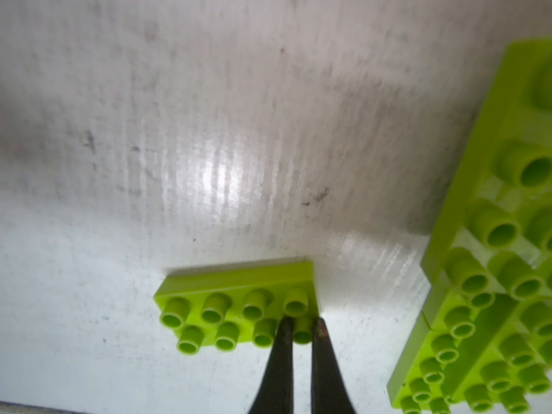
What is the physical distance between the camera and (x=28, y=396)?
0.15 meters

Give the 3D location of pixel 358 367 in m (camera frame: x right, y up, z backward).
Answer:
(0.046, -0.081, -0.123)

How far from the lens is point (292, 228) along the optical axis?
0.09 m

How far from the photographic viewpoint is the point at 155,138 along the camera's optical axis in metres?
0.08

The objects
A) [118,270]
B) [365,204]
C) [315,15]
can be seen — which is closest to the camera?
[315,15]

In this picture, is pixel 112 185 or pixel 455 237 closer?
pixel 455 237

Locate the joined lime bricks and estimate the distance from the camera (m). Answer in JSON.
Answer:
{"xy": [504, 251], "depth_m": 0.061}

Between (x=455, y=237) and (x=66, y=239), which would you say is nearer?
(x=455, y=237)

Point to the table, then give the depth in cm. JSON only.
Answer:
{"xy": [181, 144], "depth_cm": 7.7}

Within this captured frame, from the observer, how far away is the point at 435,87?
0.06 m

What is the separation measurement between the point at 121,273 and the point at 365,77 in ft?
0.37

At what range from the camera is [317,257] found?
0.304 feet

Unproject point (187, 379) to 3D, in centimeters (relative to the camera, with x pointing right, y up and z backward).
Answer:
(-4.7, -8.8, -13.5)

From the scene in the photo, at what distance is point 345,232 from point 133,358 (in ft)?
0.41

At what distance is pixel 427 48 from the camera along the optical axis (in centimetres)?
5.9

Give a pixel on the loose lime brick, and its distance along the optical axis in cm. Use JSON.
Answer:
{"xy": [238, 286], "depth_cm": 9.2}

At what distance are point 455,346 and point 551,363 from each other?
3.1 cm

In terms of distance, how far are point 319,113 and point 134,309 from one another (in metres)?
0.11

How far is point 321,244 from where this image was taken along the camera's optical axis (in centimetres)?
9.0

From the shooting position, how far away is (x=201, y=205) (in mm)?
87
